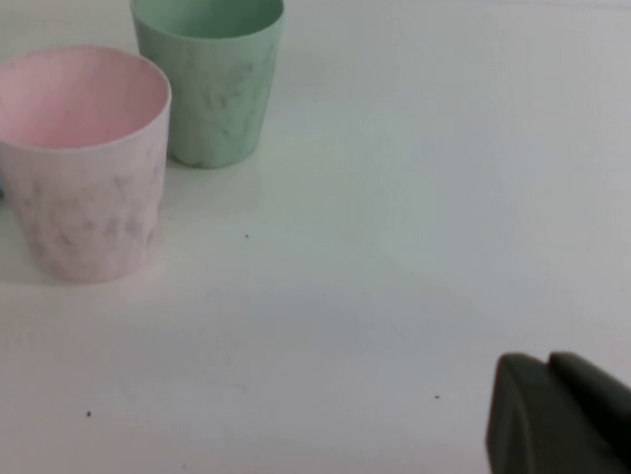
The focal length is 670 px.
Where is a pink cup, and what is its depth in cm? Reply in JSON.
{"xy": [77, 157], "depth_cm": 25.0}
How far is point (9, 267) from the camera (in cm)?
31.8
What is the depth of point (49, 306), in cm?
30.4
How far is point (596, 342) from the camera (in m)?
0.315
